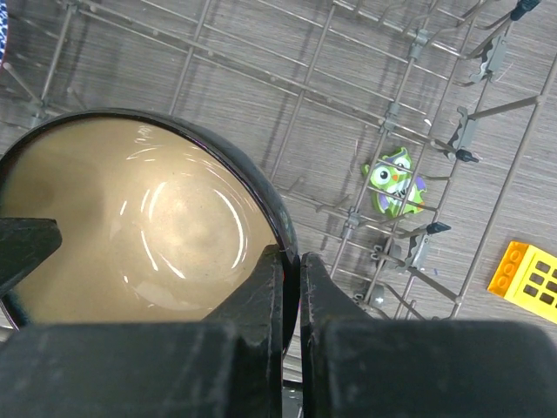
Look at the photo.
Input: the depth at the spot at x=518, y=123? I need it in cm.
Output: About 40.2 cm.
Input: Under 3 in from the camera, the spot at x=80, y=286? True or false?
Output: false
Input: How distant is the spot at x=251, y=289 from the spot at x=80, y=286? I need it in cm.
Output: Somewhere around 10.7 cm.
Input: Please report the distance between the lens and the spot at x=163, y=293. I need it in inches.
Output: It's about 6.9 in away.
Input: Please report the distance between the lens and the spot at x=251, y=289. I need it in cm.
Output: Estimated at 10.0 cm.
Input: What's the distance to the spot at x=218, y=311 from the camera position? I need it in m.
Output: It's roughly 0.087 m from the lens.
